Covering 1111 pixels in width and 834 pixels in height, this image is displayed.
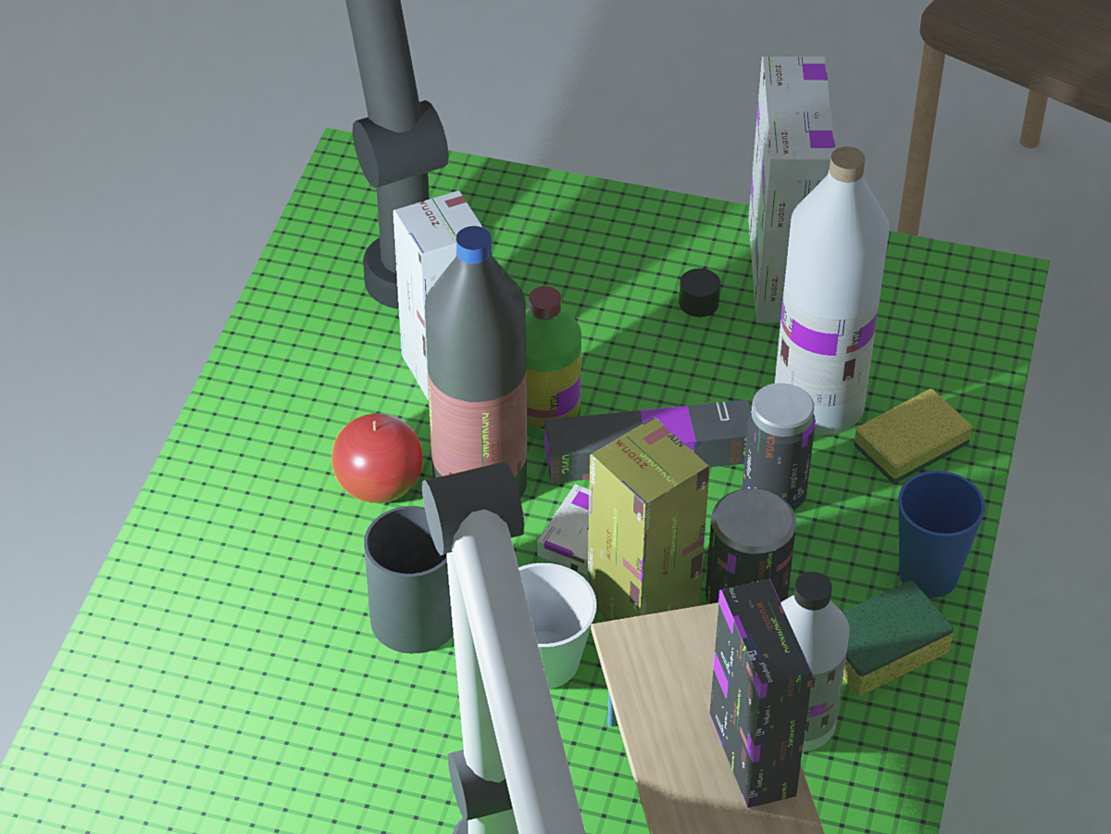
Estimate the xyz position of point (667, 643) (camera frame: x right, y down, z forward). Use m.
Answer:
(0.094, 0.188, 2.066)

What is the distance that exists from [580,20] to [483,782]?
205.2 centimetres

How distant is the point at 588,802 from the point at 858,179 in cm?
58.9

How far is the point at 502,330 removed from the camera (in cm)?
213.1

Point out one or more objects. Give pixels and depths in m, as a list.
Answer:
- bottle (477, 362): 2.148 m
- cup (937, 529): 2.247 m

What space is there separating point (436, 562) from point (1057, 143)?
1.694 m

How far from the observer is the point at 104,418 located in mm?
3212

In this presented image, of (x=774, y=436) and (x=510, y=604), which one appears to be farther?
(x=774, y=436)

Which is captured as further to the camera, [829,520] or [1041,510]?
[1041,510]

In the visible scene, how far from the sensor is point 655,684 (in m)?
2.038

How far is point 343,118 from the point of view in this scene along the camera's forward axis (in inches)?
142.44

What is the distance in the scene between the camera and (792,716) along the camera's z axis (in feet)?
6.165

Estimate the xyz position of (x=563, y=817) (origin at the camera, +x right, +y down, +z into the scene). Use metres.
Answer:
(0.005, 0.258, 1.599)

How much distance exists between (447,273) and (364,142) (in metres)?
0.281

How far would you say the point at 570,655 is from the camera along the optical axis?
2.127m

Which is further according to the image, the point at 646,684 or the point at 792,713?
the point at 646,684

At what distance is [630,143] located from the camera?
3.583 metres

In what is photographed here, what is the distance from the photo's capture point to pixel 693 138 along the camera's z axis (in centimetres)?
359.1
